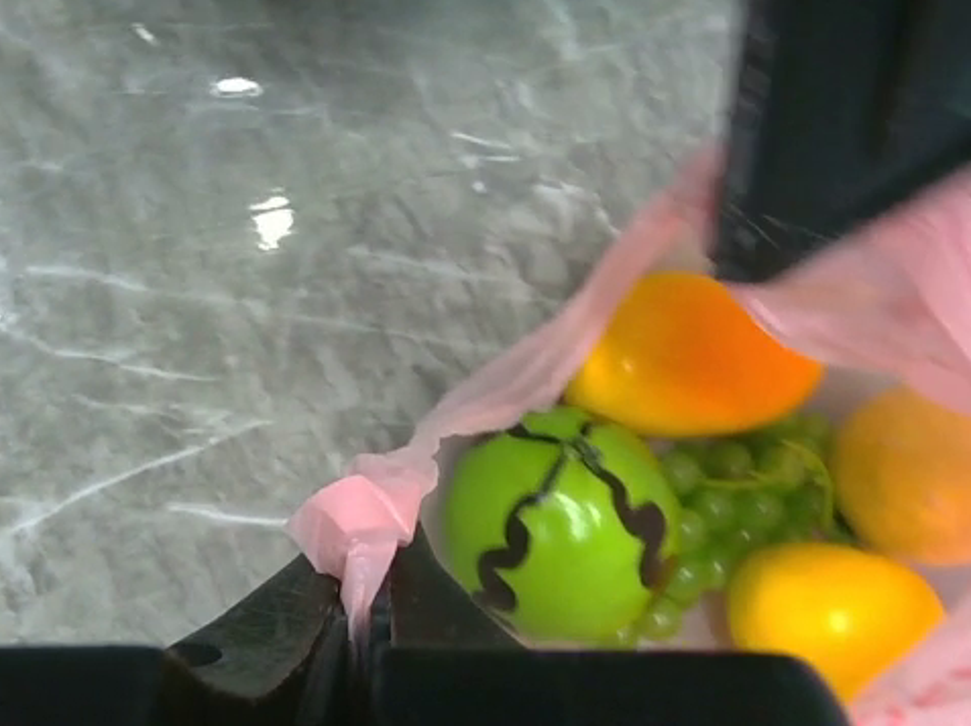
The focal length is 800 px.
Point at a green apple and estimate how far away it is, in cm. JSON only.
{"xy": [552, 525], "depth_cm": 24.3}
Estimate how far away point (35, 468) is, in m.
0.285
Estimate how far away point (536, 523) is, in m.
0.244
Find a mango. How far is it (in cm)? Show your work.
Location: (691, 356)
Edges: (608, 320), (772, 422)
Apparent span = √((772 − 608)² + (422 − 320)²) = 193 px
Physical span ≈ 7.5 cm
Distance from the camera = focal length × physical span ÷ apparent span = 800 × 7.5 ÷ 193 = 31.1 cm
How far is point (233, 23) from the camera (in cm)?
29.4
